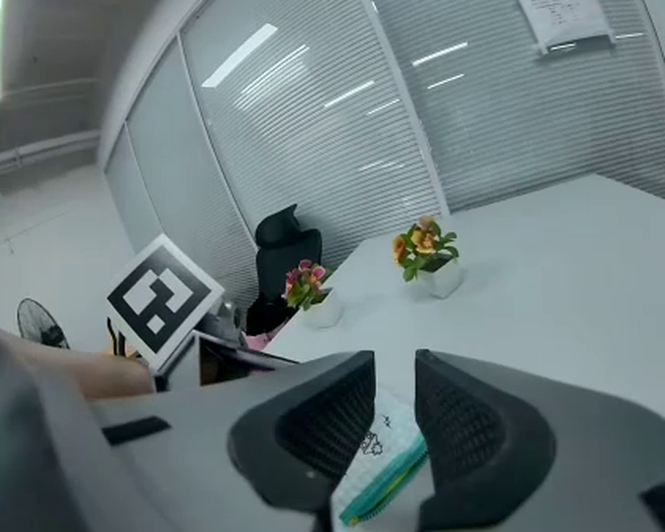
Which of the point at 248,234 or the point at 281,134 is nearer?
the point at 281,134

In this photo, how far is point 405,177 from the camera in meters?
0.88

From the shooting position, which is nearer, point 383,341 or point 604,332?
point 604,332

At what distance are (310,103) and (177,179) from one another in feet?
3.96

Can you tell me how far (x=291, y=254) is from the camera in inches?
43.25

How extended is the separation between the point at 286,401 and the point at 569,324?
13.73 inches

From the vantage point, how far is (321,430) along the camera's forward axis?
78mm

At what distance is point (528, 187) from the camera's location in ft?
2.17

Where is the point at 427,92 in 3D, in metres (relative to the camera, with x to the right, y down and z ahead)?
(0.320, -0.640, 0.689)

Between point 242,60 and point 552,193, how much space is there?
4.909ft

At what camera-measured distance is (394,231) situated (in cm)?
100.4

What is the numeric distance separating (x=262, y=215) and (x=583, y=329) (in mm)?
1375

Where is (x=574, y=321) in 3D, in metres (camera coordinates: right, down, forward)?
(0.307, 0.086, 0.212)

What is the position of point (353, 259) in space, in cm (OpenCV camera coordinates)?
(7.6, -2.3, 89.8)

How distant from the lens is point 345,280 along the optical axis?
0.75m

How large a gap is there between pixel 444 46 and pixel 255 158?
3.321ft

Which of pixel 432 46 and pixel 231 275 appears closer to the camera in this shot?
pixel 432 46

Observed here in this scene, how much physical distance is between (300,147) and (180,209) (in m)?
1.21

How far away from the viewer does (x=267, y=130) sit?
1.07m

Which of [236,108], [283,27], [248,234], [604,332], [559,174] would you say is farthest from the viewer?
[248,234]

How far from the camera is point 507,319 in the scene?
29.1cm

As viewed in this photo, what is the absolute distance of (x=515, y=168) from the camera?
2.151 ft

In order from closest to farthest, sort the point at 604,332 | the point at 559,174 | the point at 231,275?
1. the point at 604,332
2. the point at 559,174
3. the point at 231,275
